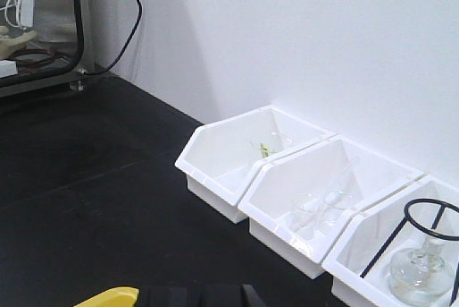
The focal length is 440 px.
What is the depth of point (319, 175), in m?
0.745
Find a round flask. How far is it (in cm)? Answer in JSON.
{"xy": [421, 277], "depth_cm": 57.9}
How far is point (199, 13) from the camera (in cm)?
92.1
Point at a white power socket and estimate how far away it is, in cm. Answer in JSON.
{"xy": [27, 20], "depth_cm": 100.8}
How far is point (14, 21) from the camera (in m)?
1.008
